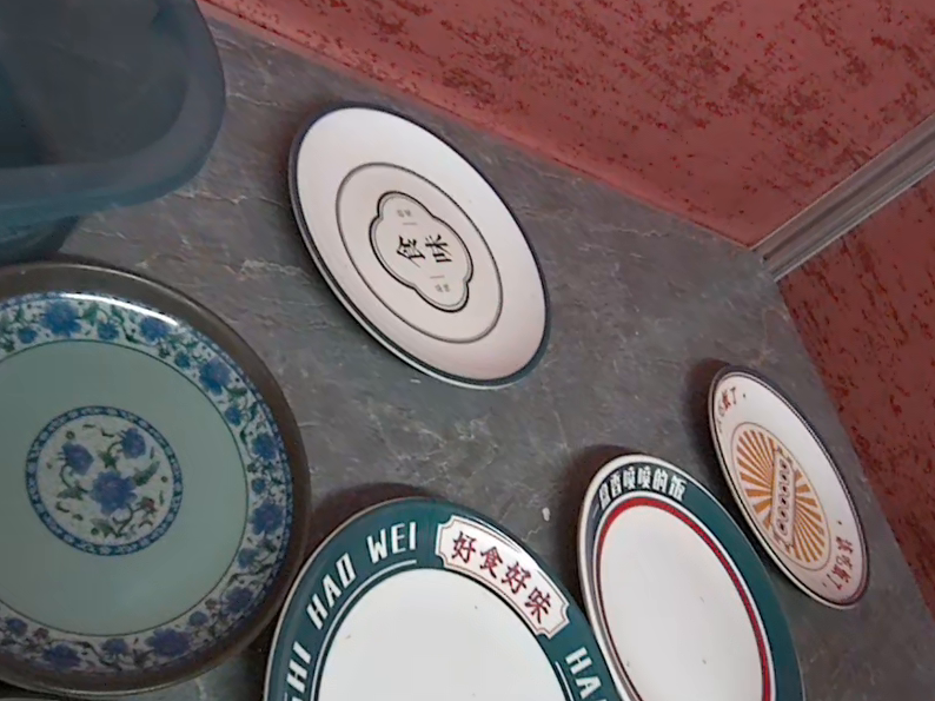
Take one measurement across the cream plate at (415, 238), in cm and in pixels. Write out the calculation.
Physical size: about 17.5 cm
Edge pixels: (305, 132), (534, 361)
Size in the image = sqrt((534 - 305)^2 + (361 - 132)^2) = 324 px
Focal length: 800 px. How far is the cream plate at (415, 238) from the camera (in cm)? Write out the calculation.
Depth = focal length * physical size / size in the image = 800 * 17.5 / 324 = 43.2 cm
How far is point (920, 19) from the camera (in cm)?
65.0
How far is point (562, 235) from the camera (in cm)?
59.1
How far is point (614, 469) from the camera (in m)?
0.453
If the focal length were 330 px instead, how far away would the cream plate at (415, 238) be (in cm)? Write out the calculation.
Depth = focal length * physical size / size in the image = 330 * 17.5 / 324 = 17.8 cm
